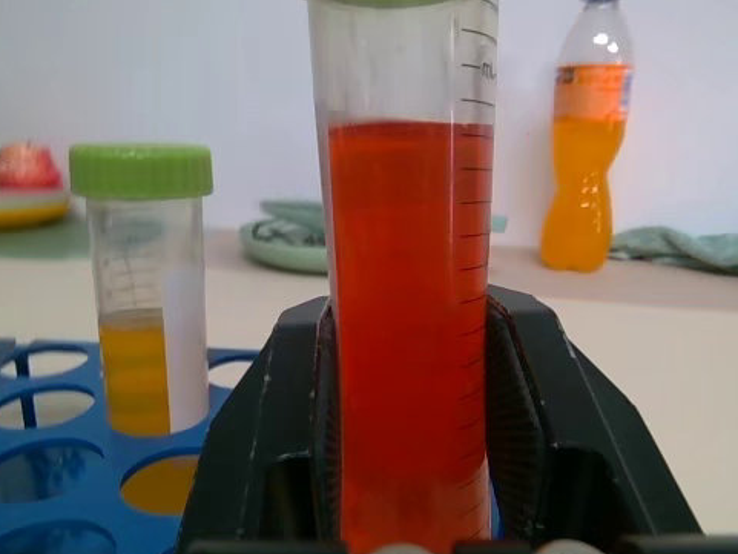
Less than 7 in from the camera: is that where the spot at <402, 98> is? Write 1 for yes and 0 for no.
1
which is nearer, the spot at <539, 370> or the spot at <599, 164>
the spot at <539, 370>
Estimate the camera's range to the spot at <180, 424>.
6.4 in
